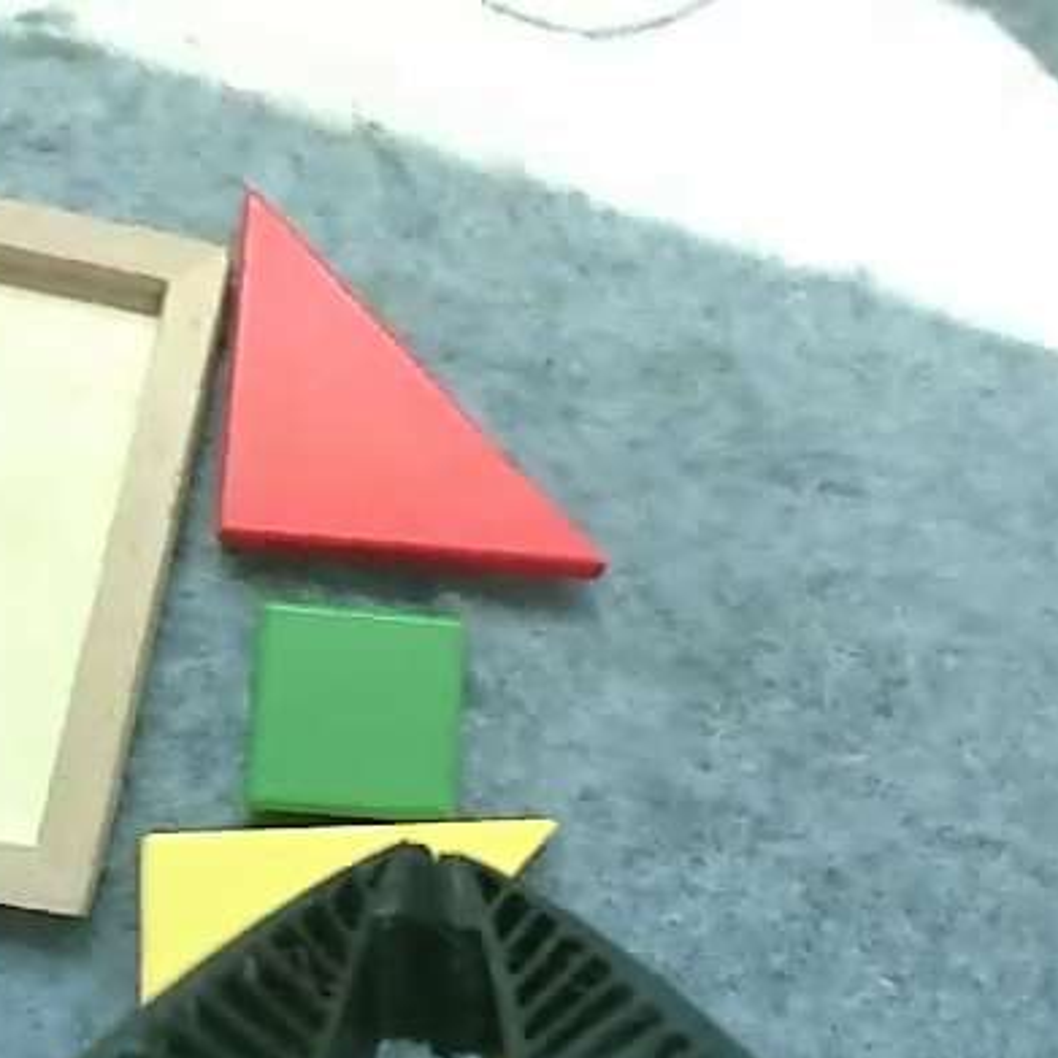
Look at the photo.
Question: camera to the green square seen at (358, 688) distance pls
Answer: 0.208 m or so.

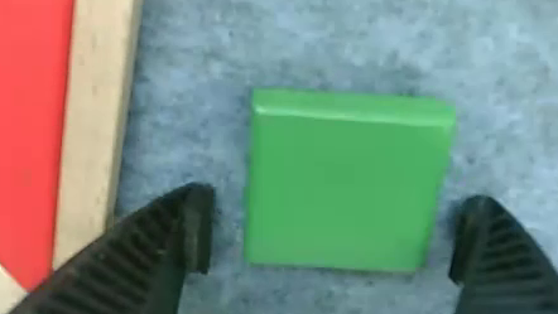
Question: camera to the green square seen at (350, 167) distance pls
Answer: 0.101 m or so.

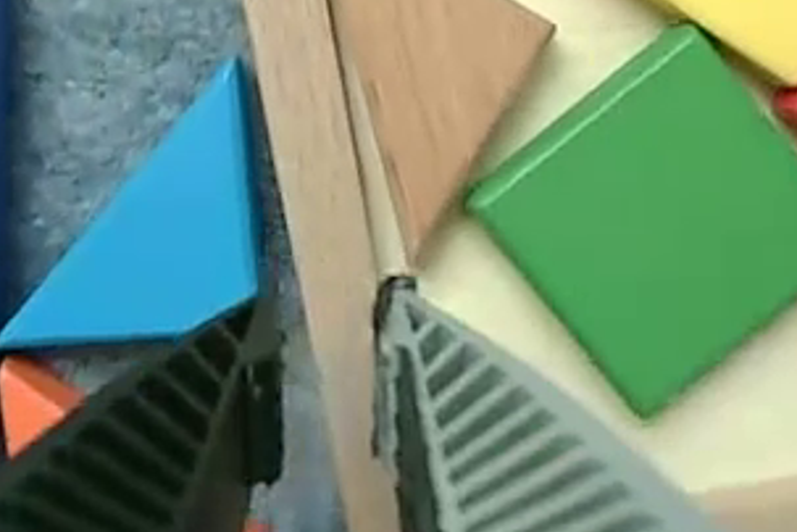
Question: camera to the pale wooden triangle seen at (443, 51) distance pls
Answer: 0.146 m or so.

